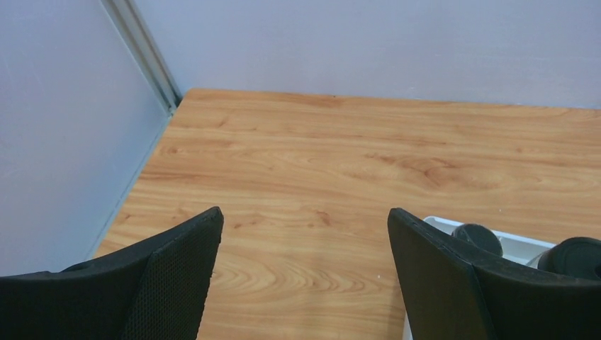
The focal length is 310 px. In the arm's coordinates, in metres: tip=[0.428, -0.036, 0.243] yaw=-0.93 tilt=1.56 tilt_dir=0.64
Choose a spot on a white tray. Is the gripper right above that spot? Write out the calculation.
White tray: at (522, 248)
Where the gripper would land: (322, 325)
Offset right in the image ~ 0.219 m
Offset up in the image ~ 0.068 m
Image right, in the arm's axes = (cos(yaw), sin(yaw)) = (cos(-0.93), sin(-0.93)) = (0.598, -0.802)
Image up, in the arm's axes = (-sin(yaw), cos(yaw)) = (0.802, 0.598)
Move = offset right * image right + offset up * image up = 0.219 * (0.598, -0.802) + 0.068 * (0.802, 0.598) = (0.185, -0.135) m
New position = tip + move = (0.428, -0.036) + (0.185, -0.135) = (0.613, -0.171) m
Length of the move = sqrt(0.185**2 + (-0.135)**2) = 0.229 m
Lined up (within 0.02 m)? 0.229 >= 0.02, so no
